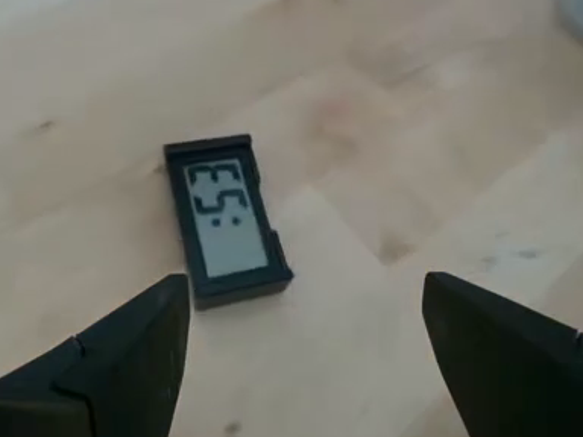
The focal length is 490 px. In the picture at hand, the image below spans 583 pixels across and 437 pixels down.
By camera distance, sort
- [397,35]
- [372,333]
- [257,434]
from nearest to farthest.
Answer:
[257,434] → [372,333] → [397,35]

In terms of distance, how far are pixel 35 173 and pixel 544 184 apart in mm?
220

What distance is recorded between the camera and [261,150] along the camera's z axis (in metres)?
0.209

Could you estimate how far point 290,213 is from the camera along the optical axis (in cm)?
19.9

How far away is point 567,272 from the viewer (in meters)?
0.213

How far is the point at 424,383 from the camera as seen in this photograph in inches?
7.10

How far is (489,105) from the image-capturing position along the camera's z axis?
0.246 metres

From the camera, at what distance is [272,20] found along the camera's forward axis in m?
0.244

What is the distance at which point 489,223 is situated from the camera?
21.6 centimetres

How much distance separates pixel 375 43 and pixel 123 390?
225mm

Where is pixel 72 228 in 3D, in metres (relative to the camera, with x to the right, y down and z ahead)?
(-0.082, 0.004, 0.179)

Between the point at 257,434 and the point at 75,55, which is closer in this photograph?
the point at 257,434

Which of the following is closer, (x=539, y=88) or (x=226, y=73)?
(x=226, y=73)

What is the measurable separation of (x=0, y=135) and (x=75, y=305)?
7.9 centimetres

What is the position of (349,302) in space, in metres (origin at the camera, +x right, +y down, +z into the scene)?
(0.022, 0.032, 0.188)

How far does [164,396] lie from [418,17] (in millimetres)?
244

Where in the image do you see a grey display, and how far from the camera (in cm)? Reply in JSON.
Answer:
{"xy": [223, 219], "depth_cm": 17.8}

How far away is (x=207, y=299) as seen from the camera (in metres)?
0.167
